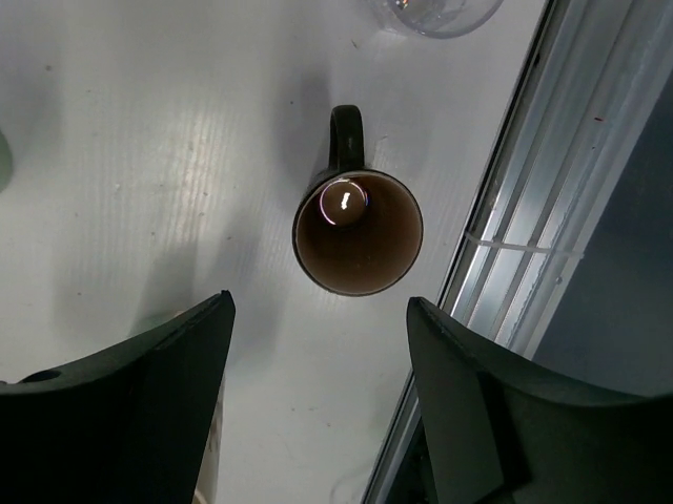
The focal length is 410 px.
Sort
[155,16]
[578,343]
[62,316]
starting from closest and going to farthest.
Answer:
1. [155,16]
2. [62,316]
3. [578,343]

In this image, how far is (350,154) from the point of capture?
0.204 metres

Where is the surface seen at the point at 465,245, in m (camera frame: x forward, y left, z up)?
(0.311, -0.099, 0.007)

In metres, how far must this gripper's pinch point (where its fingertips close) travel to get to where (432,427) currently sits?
0.057

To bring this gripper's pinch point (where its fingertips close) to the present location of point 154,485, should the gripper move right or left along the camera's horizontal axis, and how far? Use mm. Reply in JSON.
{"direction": "left", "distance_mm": 34}

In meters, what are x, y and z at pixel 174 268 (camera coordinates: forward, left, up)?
(0.290, 0.114, -0.010)

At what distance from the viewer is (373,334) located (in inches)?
13.04

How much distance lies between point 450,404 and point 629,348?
0.368 m

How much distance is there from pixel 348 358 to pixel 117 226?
19.9 cm

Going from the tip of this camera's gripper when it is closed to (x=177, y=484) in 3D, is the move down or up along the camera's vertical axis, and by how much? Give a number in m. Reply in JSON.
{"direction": "down", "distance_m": 0.039}

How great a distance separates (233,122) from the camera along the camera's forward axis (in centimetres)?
25.8

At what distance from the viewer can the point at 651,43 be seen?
0.878 ft

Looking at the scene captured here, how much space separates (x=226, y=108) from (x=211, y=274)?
115 mm

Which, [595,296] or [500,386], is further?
[595,296]

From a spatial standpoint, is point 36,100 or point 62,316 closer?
point 36,100

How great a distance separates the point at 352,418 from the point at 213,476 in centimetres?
17.7

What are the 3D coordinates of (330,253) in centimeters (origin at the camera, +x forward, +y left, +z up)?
(25.4, 0.3, 0.1)

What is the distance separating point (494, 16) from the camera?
253 millimetres

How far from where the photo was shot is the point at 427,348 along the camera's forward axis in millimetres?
121

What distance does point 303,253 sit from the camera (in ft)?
0.713

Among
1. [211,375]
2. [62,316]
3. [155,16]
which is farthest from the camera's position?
[62,316]

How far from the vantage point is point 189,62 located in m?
0.242

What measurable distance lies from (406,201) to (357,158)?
0.116ft

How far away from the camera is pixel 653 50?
0.884ft

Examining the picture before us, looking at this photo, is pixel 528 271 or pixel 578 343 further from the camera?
pixel 578 343

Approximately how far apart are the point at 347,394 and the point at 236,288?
0.135 m

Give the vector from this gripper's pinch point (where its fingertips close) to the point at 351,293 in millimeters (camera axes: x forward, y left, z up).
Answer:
(71, -15, -3)
